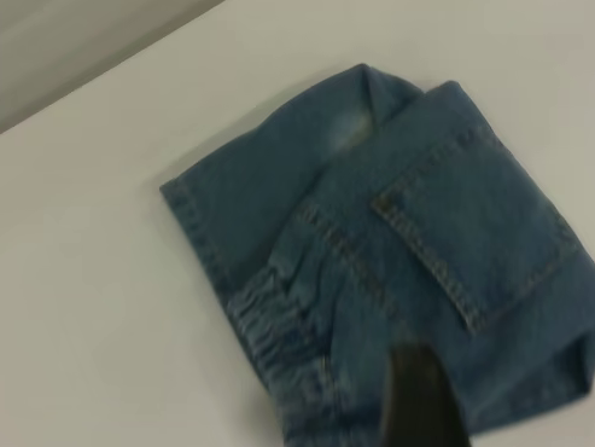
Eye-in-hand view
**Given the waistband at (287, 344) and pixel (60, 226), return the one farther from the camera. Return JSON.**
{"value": "pixel (60, 226)"}

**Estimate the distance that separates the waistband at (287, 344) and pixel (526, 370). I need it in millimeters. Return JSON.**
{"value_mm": 163}

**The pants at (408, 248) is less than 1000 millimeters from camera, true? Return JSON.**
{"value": true}

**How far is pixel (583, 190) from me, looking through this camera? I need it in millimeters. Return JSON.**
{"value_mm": 591}

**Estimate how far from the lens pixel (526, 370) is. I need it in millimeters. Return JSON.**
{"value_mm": 507}

